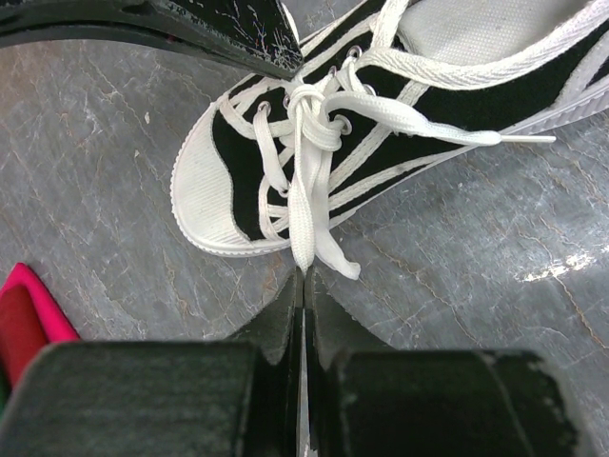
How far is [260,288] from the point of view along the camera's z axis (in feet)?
0.782

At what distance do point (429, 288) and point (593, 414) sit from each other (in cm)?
9.2

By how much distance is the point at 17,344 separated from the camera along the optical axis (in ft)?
0.965

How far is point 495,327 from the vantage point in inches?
7.40

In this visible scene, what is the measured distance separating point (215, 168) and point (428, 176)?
114 millimetres

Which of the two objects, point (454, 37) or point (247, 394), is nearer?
point (247, 394)

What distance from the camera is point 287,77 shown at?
0.546 feet

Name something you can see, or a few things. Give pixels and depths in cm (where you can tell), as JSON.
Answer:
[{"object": "broad white lace", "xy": [306, 190]}, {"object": "small knot", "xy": [309, 103], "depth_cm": 14.5}]

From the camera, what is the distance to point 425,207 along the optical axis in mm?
198

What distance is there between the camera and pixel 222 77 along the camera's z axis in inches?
9.51

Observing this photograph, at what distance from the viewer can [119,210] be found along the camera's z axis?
0.281 m

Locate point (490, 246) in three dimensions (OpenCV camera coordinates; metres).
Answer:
(0.091, 0.008, 0.187)

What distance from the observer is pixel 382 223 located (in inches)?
8.15

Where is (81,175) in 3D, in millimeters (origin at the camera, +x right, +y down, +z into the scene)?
(-183, -43, 295)

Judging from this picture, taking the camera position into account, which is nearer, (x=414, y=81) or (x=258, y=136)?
(x=414, y=81)

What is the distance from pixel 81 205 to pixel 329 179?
0.239 metres

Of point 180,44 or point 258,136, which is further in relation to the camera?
point 258,136

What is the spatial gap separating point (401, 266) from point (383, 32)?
0.119m
